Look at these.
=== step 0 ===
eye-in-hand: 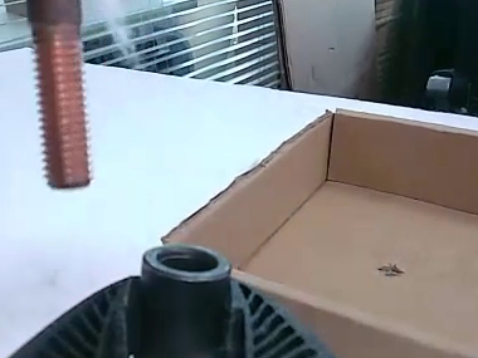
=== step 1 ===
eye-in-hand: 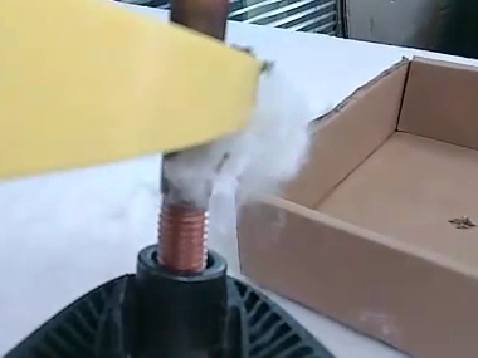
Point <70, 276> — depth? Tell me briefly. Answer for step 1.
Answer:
It's roughly 23.9 cm from the lens.
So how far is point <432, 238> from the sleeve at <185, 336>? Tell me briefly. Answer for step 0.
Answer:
My estimate is 19.5 cm.
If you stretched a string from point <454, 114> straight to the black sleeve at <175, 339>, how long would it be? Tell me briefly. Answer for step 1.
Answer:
My estimate is 23.6 cm.
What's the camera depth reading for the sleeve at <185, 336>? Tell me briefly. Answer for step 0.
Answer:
It's roughly 11.7 cm from the lens.
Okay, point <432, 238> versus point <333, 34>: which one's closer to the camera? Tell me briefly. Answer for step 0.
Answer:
The nearer one is point <432, 238>.
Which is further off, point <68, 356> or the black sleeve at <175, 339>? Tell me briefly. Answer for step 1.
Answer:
The black sleeve at <175, 339>, it's more distant.
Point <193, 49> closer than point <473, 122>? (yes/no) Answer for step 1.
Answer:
Yes.
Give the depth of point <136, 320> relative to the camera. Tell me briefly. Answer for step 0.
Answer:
Maybe 11.9 cm.
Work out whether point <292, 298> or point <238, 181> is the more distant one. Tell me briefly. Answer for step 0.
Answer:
That's point <238, 181>.
